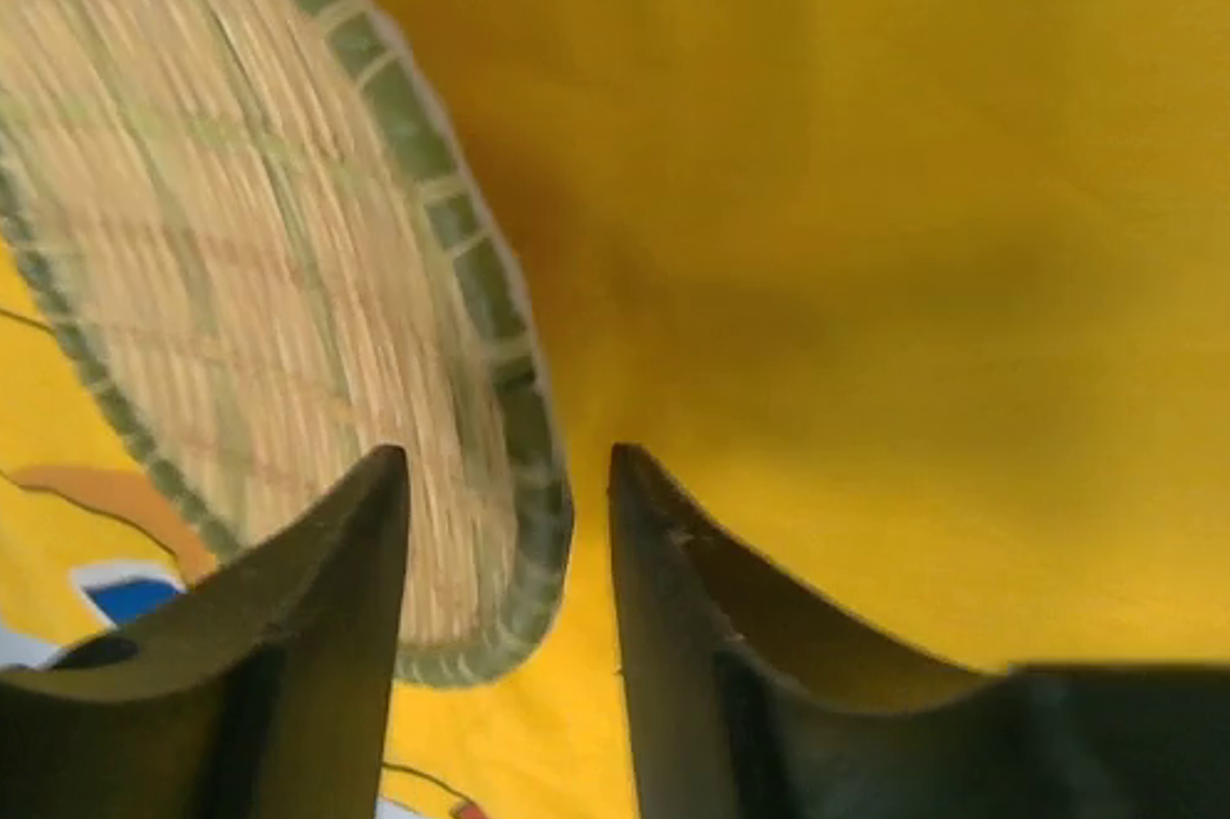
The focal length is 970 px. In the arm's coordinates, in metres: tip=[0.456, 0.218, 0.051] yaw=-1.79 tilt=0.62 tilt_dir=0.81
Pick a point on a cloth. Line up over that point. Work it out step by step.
Cloth: at (874, 63)
Where the gripper would land: (507, 456)
Gap right in the picture: about 0.037 m
Gap up in the picture: about 0.060 m
Picture right, in the arm's axes = (cos(yaw), sin(yaw)) = (cos(-1.79), sin(-1.79)) = (-0.217, -0.976)
Picture up, in the arm's axes = (-sin(yaw), cos(yaw)) = (0.976, -0.217)
Move = gap right * picture right + gap up * picture up = 0.037 * (-0.217, -0.976) + 0.060 * (0.976, -0.217) = (0.051, -0.049) m
New position = tip + move = (0.456, 0.218) + (0.051, -0.049) = (0.507, 0.169) m
Distance to move = sqrt(0.051^2 + (-0.049)^2) = 0.071 m
Lined up before moving (within 0.02 m)? 0.071 >= 0.02, so no
